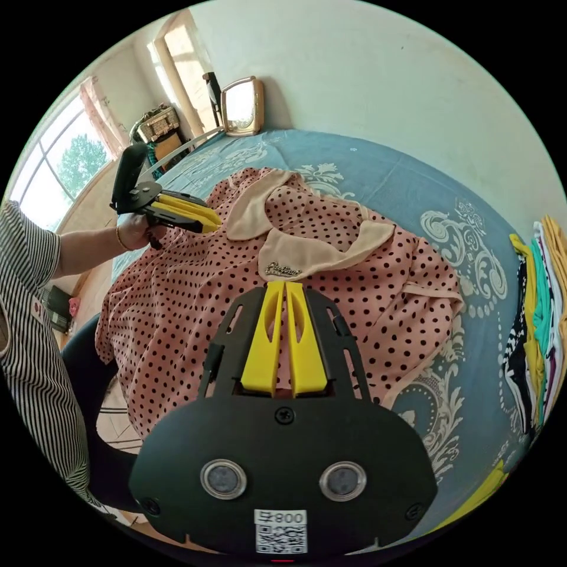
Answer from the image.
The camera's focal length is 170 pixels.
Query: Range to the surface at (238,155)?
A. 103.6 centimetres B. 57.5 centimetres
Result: B. 57.5 centimetres
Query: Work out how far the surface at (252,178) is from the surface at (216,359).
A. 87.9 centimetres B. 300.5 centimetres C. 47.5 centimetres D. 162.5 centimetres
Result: C. 47.5 centimetres
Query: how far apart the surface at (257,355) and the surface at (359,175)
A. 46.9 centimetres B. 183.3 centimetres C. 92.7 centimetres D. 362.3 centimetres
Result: A. 46.9 centimetres
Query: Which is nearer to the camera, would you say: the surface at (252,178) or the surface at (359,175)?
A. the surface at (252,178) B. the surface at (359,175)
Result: B. the surface at (359,175)
